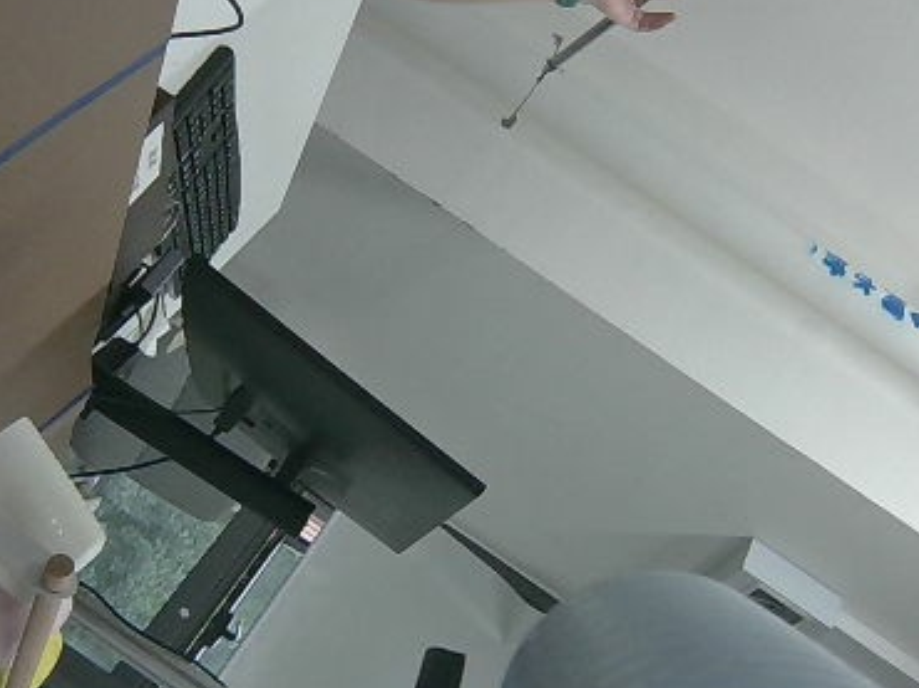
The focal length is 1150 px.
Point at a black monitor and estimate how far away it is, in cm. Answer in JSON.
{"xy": [344, 448], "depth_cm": 109.4}
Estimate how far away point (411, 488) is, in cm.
106.9
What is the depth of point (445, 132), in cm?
251.9
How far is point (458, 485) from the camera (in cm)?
96.7
